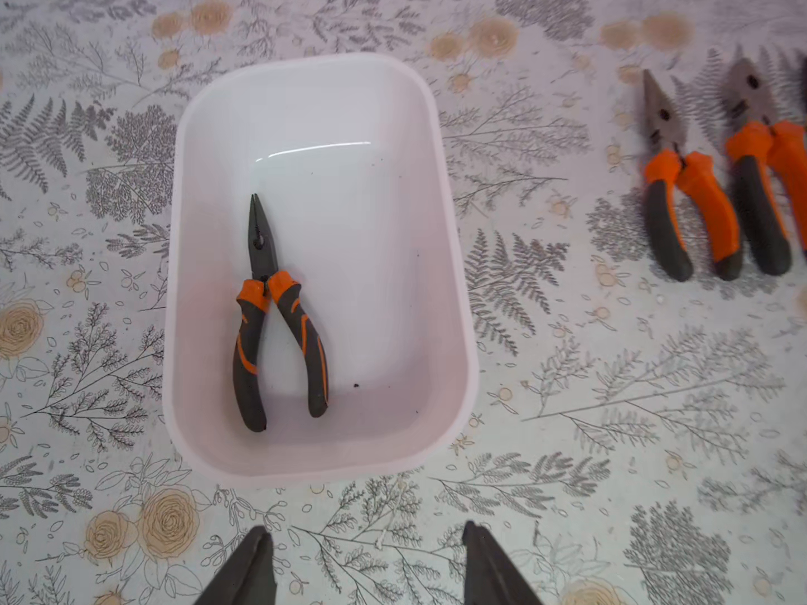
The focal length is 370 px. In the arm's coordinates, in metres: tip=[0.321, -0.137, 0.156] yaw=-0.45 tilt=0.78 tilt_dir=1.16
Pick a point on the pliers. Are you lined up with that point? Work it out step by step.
Pliers: pixel (267, 278)
Going straight down, the gripper lands at: (390, 488)
Error right in the image: about -0.081 m
Error up in the image: about 0.126 m
Image right, in the arm's axes = (cos(yaw), sin(yaw)) = (cos(-0.45), sin(-0.45)) = (0.900, -0.435)
Image up, in the arm's axes = (-sin(yaw), cos(yaw)) = (0.435, 0.900)
Move = error right * image right + error up * image up = -0.081 * (0.900, -0.435) + 0.126 * (0.435, 0.900) = (-0.018, 0.149) m
Goal = tip + move = (0.321, -0.137) + (-0.018, 0.149) = (0.303, 0.012) m
Length of the move = sqrt((-0.018)^2 + 0.149^2) = 0.150 m
Lined up (within 0.02 m)? 0.150 >= 0.02, so no
